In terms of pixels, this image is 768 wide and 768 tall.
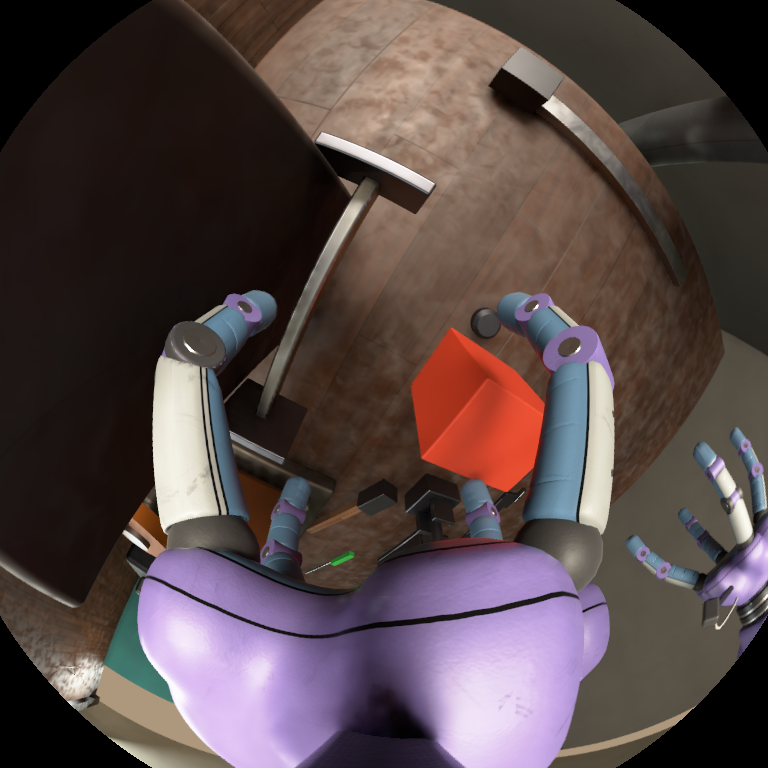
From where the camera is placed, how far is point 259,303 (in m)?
0.118

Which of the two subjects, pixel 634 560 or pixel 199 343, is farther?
pixel 634 560

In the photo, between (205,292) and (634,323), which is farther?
(634,323)

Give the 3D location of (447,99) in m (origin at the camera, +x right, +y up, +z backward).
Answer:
(0.105, 0.471, -0.259)

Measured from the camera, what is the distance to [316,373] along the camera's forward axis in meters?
0.499

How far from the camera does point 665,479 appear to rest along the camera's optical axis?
1.205 meters

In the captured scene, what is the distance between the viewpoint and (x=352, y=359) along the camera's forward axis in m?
0.485

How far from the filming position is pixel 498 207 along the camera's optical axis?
0.352m

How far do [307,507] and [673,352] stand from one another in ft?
3.538

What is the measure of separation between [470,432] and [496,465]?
4.7 cm

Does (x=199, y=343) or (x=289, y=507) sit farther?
(x=289, y=507)

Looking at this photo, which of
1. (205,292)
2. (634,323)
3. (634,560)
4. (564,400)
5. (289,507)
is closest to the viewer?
(564,400)

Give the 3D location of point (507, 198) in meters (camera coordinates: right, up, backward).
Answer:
(0.205, 0.308, -0.343)

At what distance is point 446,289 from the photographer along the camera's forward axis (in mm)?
423

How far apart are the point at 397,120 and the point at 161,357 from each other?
479mm

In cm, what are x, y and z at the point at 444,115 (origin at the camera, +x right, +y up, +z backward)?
(9.9, 43.8, -27.7)

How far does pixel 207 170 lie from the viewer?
6.2 cm

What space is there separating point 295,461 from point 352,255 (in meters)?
0.473

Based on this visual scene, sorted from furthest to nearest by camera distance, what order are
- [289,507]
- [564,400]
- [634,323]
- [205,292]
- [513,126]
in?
[634,323] > [513,126] > [289,507] > [205,292] > [564,400]

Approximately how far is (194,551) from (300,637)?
0.96 inches

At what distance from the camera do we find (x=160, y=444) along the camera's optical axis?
1.92 inches

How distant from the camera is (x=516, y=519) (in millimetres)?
729

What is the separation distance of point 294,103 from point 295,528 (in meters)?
0.591
